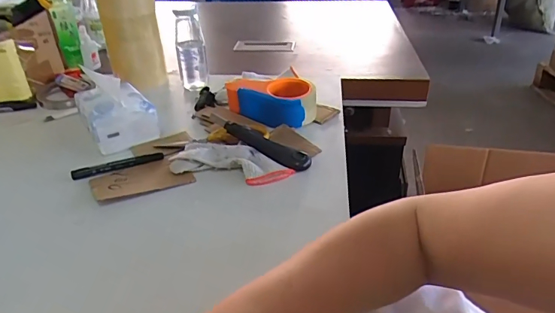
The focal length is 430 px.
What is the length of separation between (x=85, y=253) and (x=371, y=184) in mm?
701

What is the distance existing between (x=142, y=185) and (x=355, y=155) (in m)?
0.586

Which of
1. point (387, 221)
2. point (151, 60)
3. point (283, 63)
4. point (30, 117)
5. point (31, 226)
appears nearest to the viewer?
point (387, 221)

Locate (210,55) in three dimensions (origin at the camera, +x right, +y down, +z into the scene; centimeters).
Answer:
(-17.4, -26.5, 113.1)

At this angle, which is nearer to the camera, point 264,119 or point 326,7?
point 264,119

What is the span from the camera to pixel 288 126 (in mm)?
725

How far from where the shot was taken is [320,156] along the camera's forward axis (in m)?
0.662

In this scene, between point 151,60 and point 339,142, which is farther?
point 151,60

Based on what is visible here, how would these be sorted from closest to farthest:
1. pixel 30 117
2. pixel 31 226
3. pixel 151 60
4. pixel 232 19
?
pixel 31 226
pixel 30 117
pixel 151 60
pixel 232 19

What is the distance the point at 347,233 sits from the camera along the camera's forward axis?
1.176 ft

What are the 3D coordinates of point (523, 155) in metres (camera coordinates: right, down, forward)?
(0.451, -0.002, 0.793)

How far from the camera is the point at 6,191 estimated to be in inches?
25.75

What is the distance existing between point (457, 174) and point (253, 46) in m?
0.591

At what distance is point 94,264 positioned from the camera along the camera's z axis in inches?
26.31

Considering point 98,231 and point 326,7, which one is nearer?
point 98,231

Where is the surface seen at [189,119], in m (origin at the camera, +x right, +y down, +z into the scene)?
(-0.161, -0.068, 0.788)

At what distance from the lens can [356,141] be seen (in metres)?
1.018

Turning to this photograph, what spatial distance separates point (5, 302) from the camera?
64.0 cm

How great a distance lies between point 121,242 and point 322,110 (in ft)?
1.302

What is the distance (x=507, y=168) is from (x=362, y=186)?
36.4 cm

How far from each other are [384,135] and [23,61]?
0.779 meters

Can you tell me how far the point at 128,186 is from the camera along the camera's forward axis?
602 millimetres

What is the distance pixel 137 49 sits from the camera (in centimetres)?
89.6
